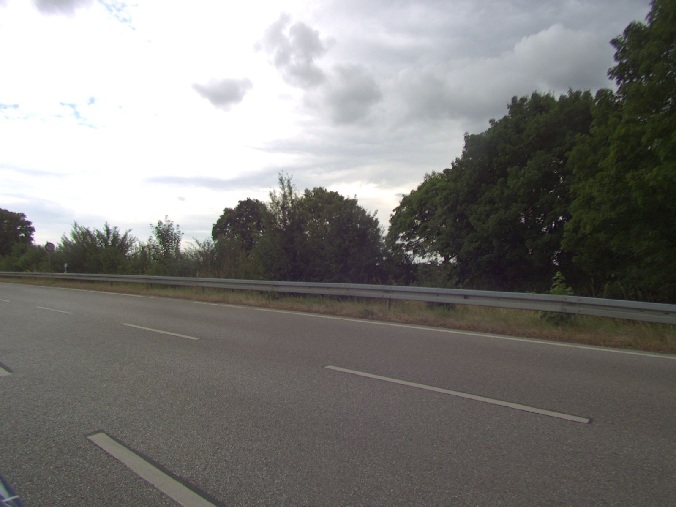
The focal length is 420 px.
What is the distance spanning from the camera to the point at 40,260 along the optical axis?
2780cm

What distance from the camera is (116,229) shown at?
27.4m

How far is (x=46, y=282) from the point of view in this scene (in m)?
25.9

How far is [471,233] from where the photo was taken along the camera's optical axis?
2421 cm

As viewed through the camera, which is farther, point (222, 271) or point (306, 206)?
point (222, 271)

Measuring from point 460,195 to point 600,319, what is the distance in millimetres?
15536

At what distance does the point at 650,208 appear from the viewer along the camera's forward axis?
12.1 metres

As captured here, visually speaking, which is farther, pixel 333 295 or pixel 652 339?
pixel 333 295

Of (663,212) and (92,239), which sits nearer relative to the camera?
(663,212)

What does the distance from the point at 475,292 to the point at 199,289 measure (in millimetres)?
10429

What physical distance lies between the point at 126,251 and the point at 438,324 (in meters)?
26.6

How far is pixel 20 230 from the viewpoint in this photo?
54.0 m

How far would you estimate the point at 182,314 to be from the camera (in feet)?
36.3

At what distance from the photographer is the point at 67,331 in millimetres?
8536

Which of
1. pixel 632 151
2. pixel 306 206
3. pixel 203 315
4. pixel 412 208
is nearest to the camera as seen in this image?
pixel 203 315

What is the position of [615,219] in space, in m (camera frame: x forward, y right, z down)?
(12.15, 7.62, -0.93)

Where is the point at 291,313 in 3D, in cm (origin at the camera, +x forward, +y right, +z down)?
(1095, -121, 153)

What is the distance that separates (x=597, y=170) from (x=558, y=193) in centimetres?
567

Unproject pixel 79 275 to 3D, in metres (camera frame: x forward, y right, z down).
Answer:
(25.99, -16.55, 1.37)

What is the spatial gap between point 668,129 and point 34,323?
1487 cm

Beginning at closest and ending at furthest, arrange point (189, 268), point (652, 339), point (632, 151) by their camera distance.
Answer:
point (652, 339) < point (632, 151) < point (189, 268)

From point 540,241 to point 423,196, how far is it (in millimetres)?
15553

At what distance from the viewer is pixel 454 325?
8710 millimetres
